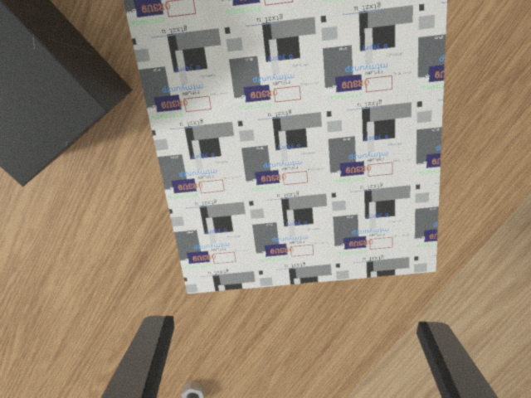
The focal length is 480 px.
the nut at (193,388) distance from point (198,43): 31 centimetres
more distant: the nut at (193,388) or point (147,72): the nut at (193,388)
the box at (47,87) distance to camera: 28 centimetres
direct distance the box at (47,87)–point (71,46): 4 centimetres
